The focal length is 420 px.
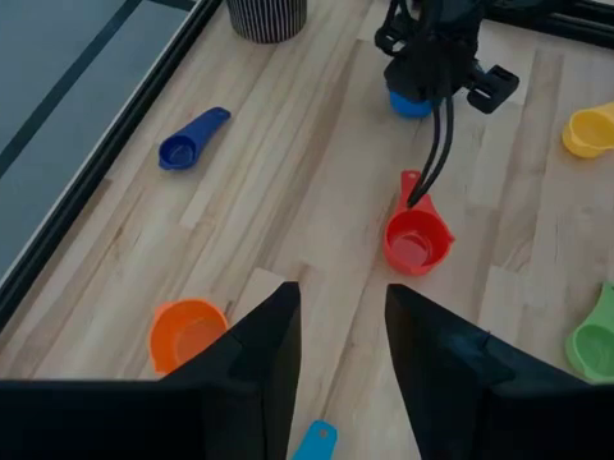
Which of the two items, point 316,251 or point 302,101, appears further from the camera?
point 302,101

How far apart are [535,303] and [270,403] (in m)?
0.515

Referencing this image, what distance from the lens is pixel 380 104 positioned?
620 millimetres

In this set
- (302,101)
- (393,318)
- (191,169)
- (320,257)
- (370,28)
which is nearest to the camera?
(393,318)

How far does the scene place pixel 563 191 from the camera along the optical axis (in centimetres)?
55.4

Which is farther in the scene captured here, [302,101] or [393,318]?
[302,101]

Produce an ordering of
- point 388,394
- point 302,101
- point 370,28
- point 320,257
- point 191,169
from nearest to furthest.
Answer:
point 388,394, point 320,257, point 191,169, point 302,101, point 370,28

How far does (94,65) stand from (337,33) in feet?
5.142

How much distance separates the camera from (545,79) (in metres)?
0.635

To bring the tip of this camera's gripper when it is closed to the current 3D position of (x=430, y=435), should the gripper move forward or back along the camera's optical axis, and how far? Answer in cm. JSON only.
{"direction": "back", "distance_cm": 3.2}

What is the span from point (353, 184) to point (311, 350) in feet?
0.746

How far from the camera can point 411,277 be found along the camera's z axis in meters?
0.508

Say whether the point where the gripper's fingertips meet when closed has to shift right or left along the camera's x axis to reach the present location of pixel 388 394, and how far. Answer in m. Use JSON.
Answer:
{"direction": "right", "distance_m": 0.079}

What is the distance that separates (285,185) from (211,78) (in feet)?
0.749

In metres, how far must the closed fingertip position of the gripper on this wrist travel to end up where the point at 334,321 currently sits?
0.390

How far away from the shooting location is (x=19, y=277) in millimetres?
503

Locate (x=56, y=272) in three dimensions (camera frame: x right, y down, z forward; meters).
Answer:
(-0.315, 0.054, 0.520)

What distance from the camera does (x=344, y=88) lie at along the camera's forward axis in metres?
0.635

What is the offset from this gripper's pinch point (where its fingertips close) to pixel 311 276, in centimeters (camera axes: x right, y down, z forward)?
(-0.6, 3.7, 40.2)

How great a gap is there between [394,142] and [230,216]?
0.832 feet

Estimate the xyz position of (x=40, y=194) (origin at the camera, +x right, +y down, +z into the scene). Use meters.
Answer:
(-1.014, -0.134, 1.572)

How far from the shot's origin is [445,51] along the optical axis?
1.346ft

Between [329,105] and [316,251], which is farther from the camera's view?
[329,105]

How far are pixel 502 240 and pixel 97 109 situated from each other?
1.727 m

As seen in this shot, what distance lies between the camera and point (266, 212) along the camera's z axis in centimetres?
54.9

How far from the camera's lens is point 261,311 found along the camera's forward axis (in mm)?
85

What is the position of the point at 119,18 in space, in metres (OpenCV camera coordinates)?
(-0.880, -0.994, 1.945)
